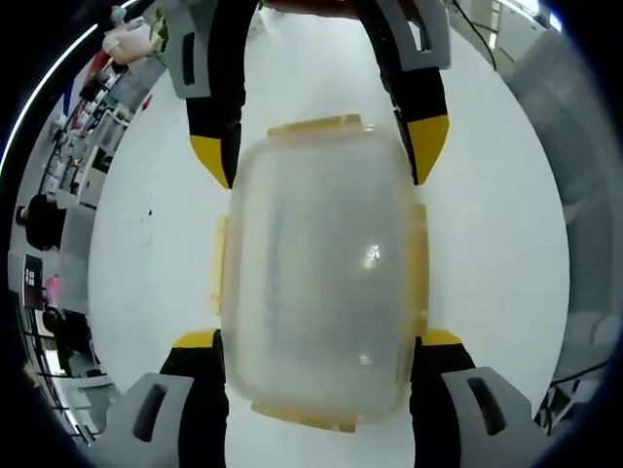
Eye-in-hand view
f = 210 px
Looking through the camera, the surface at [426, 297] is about 13.9 cm away.
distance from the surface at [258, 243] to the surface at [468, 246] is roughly 17.9 cm
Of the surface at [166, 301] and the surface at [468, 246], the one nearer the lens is the surface at [468, 246].
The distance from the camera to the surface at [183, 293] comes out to 21.0 cm.
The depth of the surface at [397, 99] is 6.7 cm.
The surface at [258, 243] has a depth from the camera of 16.9 cm.
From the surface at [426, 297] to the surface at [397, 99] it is 13.7 cm.
